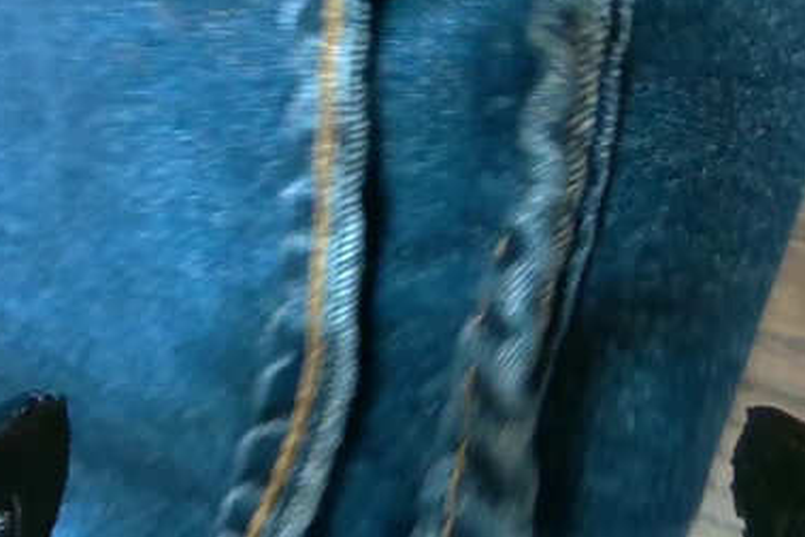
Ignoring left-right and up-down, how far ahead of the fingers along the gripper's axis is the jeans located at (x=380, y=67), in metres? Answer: 0.092 m
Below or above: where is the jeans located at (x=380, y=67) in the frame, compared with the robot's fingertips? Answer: above
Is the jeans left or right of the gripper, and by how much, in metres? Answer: left by 0.004 m
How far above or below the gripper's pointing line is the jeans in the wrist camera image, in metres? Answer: up by 0.025 m
